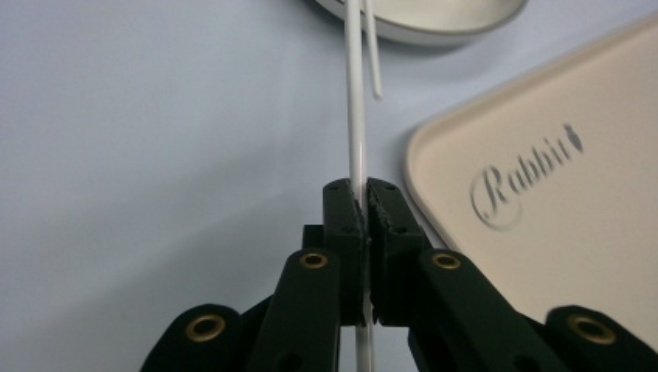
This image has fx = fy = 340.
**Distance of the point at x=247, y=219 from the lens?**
Approximately 0.155 metres.

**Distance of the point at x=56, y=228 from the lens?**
Approximately 0.140 metres.

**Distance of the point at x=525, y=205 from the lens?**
Approximately 0.182 metres.

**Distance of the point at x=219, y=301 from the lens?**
Approximately 0.137 metres.

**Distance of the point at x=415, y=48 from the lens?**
Approximately 0.225 metres.

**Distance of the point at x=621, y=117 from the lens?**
Approximately 0.227 metres.

